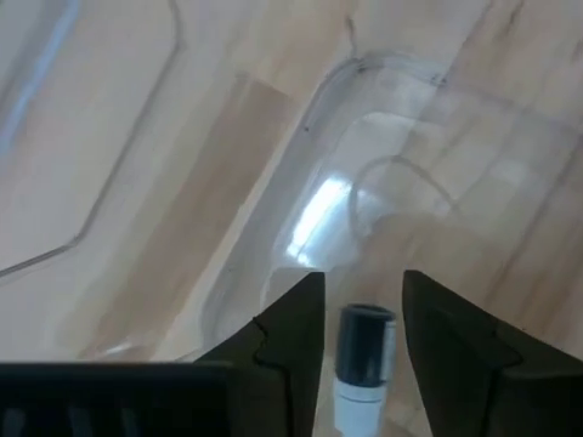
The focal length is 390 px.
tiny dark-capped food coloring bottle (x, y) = (364, 356)
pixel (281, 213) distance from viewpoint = 15.7cm.
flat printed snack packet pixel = Flat printed snack packet not found.
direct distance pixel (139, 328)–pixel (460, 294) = 13.0cm.
